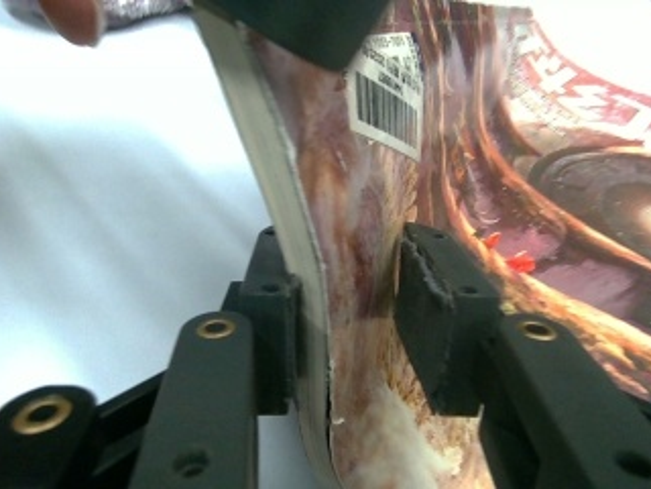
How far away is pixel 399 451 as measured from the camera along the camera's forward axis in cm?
9.1

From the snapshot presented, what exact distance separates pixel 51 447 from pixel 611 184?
208mm

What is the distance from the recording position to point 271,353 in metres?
0.07

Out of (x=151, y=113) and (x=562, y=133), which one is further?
(x=562, y=133)

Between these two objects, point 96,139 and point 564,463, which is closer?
point 564,463

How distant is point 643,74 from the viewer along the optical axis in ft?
0.89

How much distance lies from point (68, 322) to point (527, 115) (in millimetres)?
211

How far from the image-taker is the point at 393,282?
3.77 inches

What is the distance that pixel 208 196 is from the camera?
159 millimetres

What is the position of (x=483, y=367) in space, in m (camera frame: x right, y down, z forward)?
(0.025, 0.019, 0.070)

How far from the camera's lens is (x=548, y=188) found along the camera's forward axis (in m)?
0.18

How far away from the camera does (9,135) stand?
16.8 cm

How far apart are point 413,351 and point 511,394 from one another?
0.03m

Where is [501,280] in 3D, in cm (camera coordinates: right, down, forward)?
(5.6, 1.1, 14.2)

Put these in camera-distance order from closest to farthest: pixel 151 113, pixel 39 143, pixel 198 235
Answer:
1. pixel 198 235
2. pixel 39 143
3. pixel 151 113

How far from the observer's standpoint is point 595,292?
14.7 cm

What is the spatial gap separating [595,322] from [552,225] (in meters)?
0.04
